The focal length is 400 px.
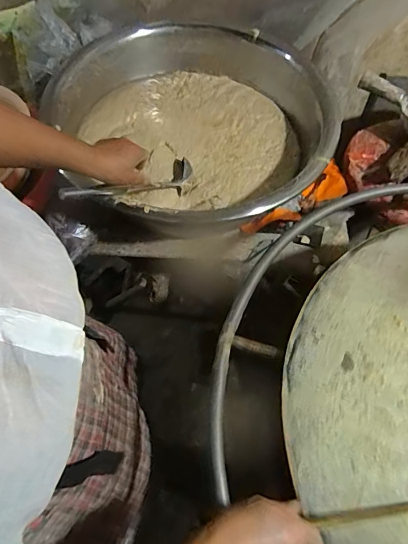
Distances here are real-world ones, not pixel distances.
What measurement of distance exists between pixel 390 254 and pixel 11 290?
1.810 ft

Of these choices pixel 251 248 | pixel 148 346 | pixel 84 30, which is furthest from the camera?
pixel 148 346

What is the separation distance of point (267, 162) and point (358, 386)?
54.1 cm

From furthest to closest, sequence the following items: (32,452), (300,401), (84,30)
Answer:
(84,30)
(300,401)
(32,452)

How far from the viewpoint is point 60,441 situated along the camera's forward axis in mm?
261

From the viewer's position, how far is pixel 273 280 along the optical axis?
1.49 m

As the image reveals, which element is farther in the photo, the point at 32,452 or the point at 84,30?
the point at 84,30

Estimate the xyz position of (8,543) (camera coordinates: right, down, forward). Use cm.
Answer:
(-12.3, 17.1, 25.3)

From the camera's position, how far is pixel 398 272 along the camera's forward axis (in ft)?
1.99

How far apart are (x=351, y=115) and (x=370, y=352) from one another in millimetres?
870

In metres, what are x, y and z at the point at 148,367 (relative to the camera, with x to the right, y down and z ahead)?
(-0.193, 0.333, 1.403)

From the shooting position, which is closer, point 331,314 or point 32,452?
point 32,452

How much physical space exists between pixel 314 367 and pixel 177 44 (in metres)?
0.88

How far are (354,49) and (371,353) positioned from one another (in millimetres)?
725

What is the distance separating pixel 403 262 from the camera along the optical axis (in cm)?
61.5

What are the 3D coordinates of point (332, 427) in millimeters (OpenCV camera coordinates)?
(158, 191, 492)

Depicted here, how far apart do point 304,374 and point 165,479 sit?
0.83 m

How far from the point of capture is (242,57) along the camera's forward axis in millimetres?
992

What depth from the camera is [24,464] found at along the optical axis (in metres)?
0.23

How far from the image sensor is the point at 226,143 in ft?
3.00

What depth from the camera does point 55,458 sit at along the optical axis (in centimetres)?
25.8

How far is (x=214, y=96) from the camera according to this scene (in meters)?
0.99

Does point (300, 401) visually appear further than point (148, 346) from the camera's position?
No
